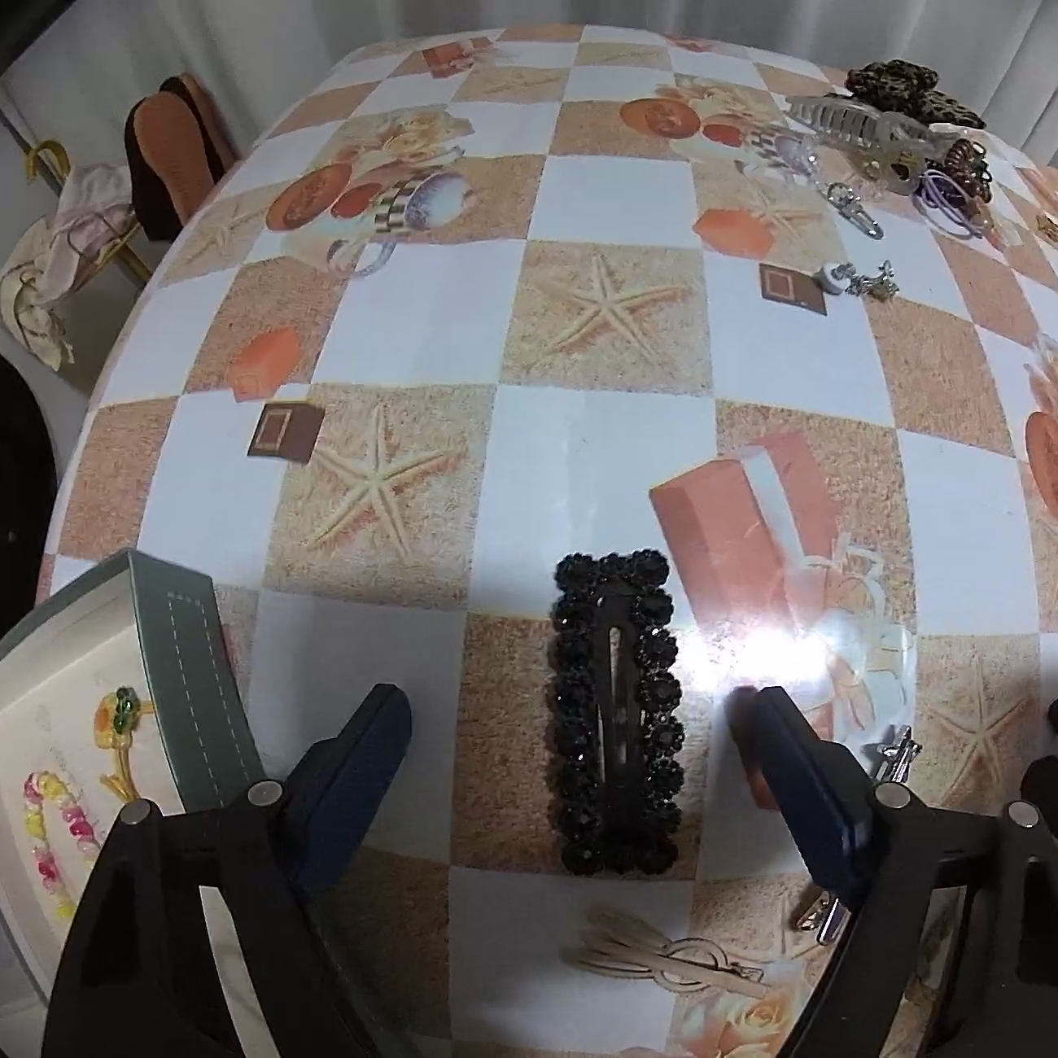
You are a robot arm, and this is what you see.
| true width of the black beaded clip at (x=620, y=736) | 28 millimeters |
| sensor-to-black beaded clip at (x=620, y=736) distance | 113 millimeters |
